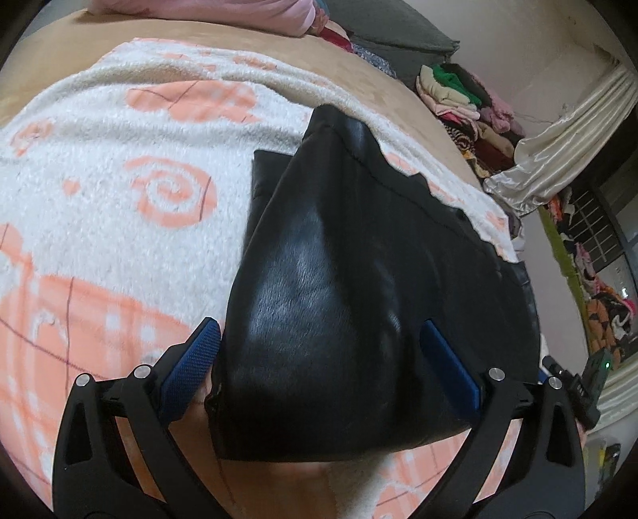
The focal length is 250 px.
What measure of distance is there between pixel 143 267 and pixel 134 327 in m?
0.033

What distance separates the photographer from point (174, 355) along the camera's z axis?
7.4cm

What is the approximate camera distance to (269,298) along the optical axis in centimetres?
10.5

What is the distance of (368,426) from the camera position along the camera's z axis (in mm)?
95

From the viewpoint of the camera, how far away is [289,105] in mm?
262

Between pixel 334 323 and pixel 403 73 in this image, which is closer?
pixel 334 323

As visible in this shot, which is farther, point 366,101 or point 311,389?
point 366,101

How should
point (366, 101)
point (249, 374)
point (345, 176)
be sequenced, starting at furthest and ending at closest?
point (366, 101), point (345, 176), point (249, 374)

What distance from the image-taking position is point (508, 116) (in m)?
1.100

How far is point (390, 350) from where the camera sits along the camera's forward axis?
0.380 ft

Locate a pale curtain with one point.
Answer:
(558, 160)

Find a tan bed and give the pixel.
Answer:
[359,68]

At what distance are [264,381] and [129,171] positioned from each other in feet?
0.503

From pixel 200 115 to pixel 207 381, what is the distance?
8.23 inches

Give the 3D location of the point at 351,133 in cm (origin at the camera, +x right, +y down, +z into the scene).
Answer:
(2.7, -9.7, 18.0)

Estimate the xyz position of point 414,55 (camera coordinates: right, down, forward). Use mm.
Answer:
(698, -1457, 1250)

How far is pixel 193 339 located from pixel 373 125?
15.41 inches

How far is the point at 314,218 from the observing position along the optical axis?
0.404 feet

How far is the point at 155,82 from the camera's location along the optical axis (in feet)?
0.535
